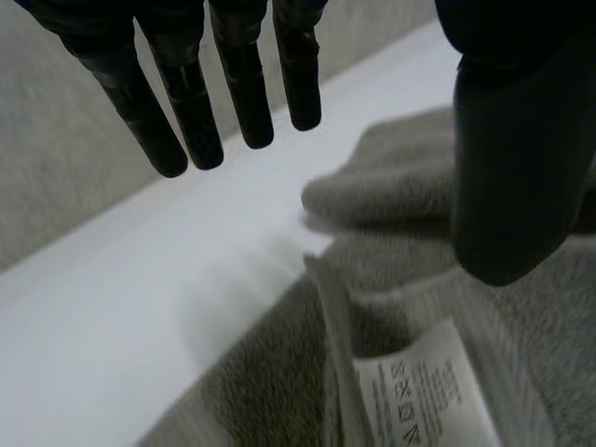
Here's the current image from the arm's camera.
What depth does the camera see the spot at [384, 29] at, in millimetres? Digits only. 784
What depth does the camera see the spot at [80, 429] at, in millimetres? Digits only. 260
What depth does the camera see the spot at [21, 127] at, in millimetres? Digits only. 501
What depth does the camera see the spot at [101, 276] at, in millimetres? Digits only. 424
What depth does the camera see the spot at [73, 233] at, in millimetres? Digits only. 557
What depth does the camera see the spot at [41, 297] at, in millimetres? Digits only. 428
